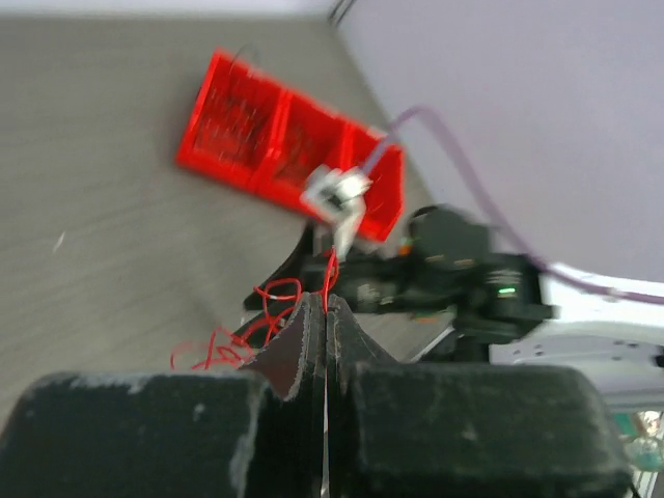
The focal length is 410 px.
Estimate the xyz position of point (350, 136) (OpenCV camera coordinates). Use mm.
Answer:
(29, -195, 692)

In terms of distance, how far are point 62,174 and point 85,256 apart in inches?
4.39

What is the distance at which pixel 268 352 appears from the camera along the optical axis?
0.291 ft

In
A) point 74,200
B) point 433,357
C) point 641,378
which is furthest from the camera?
point 641,378

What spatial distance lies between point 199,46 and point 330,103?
0.261 m

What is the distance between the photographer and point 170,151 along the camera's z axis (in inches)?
23.33

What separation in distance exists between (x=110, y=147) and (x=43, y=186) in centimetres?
9.9

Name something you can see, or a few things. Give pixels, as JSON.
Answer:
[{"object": "cables", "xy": [330, 278]}]

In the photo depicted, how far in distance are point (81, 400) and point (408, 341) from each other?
2.304 ft

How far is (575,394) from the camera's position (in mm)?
33

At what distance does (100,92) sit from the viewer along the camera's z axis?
568 millimetres

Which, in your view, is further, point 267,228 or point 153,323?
point 267,228

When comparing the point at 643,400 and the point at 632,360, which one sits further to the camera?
the point at 643,400

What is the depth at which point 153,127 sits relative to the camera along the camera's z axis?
1.943 ft

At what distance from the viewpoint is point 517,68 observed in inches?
28.67

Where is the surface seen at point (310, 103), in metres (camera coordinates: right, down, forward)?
(-0.036, -0.243, 0.667)

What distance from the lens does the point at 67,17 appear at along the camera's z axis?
1.910 ft

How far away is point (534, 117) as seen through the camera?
0.734 metres
